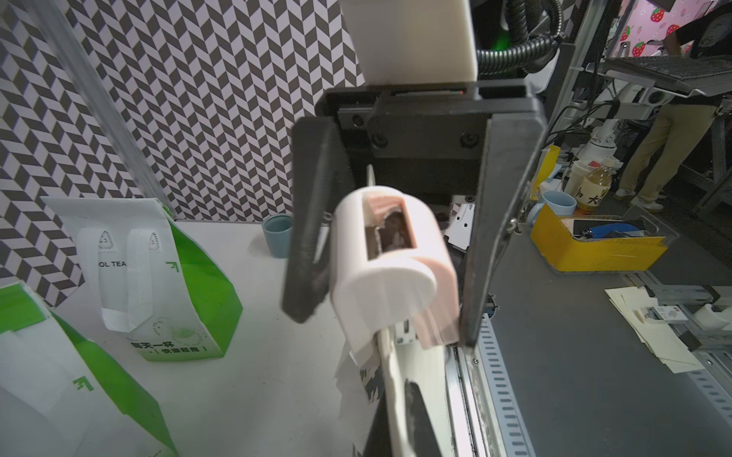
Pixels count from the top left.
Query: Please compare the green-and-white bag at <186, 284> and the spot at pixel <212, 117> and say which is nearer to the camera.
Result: green-and-white bag at <186, 284>
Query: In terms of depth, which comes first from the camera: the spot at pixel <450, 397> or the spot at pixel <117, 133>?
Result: spot at pixel <450, 397>
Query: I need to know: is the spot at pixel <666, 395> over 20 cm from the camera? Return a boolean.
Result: true
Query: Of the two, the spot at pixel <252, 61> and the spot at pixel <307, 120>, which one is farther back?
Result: spot at pixel <252, 61>
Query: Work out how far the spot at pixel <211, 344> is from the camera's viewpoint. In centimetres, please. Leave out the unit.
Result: 41.2
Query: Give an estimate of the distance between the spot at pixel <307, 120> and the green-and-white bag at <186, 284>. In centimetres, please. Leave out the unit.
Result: 35.7
